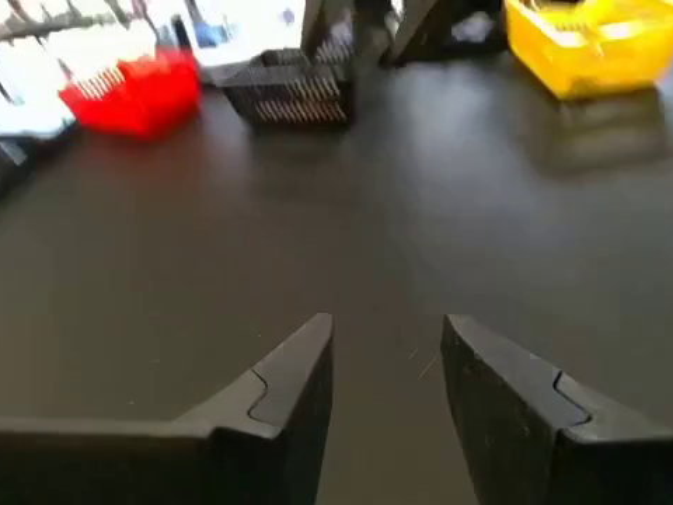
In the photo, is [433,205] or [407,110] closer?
[433,205]

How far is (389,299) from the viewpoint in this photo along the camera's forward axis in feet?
0.863

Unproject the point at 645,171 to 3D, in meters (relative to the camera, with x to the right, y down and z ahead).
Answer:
(0.214, -0.056, 0.314)

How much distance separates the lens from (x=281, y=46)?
52.9 centimetres

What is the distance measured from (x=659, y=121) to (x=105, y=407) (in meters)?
0.441

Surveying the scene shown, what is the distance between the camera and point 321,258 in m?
0.301

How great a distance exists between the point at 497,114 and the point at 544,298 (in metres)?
0.230

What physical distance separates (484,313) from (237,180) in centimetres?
25.0

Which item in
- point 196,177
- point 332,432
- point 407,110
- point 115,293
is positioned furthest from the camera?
point 407,110

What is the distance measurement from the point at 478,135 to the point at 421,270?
17.4cm

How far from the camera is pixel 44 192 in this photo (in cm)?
45.1

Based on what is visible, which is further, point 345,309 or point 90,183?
point 90,183

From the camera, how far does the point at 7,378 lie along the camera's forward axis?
265 millimetres

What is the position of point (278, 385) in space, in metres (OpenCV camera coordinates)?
(-0.009, 0.020, 0.070)

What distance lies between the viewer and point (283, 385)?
70 millimetres

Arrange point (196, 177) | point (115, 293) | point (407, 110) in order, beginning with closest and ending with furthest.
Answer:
point (115, 293) < point (196, 177) < point (407, 110)

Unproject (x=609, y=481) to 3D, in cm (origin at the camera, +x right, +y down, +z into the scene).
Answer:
(2.8, 2.3, 4.6)

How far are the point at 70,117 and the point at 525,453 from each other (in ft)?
2.140

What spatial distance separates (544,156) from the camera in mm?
349

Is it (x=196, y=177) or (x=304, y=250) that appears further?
(x=196, y=177)

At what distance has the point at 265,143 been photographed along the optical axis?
45.1 centimetres

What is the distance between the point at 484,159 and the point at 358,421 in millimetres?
242

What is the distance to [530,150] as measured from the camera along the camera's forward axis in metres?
0.360
